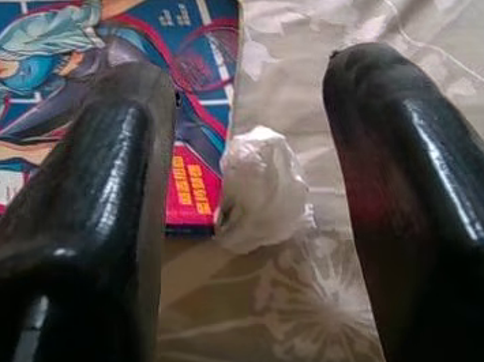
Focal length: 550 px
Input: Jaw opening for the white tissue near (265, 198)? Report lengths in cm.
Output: 4.0 centimeters
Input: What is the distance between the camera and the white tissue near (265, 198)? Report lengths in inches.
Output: 10.6 inches
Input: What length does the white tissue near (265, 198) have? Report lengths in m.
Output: 0.057 meters
